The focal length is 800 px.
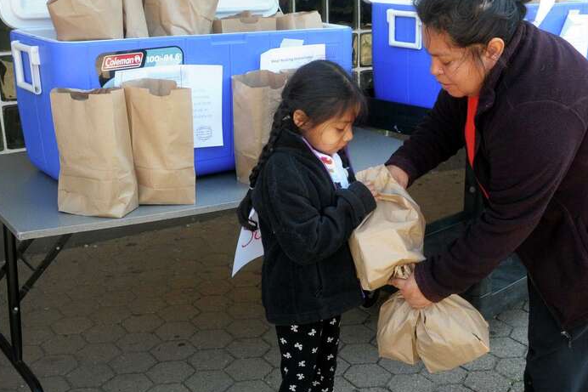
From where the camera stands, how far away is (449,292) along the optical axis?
6.83 feet

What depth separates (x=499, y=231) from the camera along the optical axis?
6.46 feet

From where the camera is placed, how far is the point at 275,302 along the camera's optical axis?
211cm

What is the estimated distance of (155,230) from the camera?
4701 mm

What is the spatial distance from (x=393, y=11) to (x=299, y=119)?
122 cm

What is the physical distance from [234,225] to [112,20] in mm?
2513

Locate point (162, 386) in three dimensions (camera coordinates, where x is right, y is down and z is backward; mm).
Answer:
(-490, 716, -3052)

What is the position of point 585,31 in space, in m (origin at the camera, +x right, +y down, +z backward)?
(1.19, -0.67, -3.16)

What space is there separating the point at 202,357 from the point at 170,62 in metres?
1.35

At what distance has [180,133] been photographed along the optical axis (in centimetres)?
228

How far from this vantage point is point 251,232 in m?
2.26

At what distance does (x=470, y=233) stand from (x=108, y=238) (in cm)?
292

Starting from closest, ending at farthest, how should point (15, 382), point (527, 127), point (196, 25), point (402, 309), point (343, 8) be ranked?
1. point (527, 127)
2. point (402, 309)
3. point (196, 25)
4. point (15, 382)
5. point (343, 8)

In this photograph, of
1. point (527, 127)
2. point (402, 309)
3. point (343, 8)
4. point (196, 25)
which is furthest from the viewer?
point (343, 8)

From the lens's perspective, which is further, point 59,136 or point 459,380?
point 459,380

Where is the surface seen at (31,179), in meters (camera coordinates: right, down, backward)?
(-0.84, -0.05, -2.64)

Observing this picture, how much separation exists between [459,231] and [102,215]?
177 cm

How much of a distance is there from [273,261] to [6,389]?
147 cm

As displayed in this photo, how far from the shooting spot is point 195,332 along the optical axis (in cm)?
349

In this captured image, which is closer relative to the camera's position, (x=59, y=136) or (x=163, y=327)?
(x=59, y=136)

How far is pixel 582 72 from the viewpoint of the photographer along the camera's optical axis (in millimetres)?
1952

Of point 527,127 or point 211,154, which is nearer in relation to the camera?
point 527,127

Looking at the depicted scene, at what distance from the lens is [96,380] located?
3112 mm
